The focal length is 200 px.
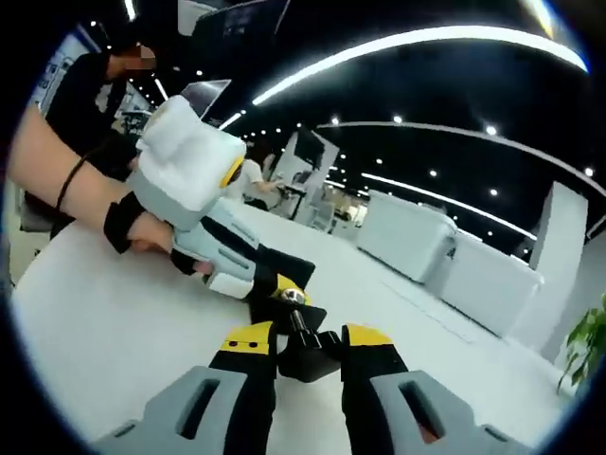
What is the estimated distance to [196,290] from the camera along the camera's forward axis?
14.7 cm

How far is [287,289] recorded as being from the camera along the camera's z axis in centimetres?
15.7

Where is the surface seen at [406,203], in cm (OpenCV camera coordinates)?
(39.2, -10.4, 75.8)

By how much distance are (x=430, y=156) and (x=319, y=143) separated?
9.716 feet

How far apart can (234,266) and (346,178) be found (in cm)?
543.1

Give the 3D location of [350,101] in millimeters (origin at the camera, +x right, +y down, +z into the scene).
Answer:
(743, -2407, 3207)

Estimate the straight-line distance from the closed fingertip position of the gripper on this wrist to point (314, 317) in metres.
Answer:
0.023

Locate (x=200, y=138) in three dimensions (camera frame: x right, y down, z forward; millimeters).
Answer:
(-70, -56, 102)

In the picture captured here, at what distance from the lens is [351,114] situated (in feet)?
11.850

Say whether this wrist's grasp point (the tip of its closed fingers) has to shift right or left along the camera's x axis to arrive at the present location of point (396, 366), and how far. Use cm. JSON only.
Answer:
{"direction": "right", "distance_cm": 2.2}

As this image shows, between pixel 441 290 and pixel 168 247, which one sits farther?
pixel 441 290

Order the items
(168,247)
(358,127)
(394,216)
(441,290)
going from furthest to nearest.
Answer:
(358,127), (394,216), (441,290), (168,247)

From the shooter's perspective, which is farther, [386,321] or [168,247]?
[386,321]

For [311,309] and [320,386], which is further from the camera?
[311,309]

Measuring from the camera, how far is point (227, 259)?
5.40 inches

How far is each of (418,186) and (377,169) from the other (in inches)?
47.53

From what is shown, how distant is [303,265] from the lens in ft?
0.606

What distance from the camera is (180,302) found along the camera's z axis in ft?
0.399

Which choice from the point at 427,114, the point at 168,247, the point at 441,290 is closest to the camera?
the point at 168,247

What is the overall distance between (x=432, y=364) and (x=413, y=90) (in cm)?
324.6

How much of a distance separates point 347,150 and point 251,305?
5.571 meters

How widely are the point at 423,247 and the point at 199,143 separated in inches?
30.40

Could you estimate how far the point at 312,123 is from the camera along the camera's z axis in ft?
15.148

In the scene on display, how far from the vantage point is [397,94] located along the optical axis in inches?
95.10

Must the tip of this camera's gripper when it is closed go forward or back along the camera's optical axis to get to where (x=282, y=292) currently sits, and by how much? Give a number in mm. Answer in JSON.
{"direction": "forward", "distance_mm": 26}

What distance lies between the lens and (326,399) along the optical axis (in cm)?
9.6

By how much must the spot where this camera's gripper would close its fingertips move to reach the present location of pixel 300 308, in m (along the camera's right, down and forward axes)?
(-0.020, 0.004, 0.014)
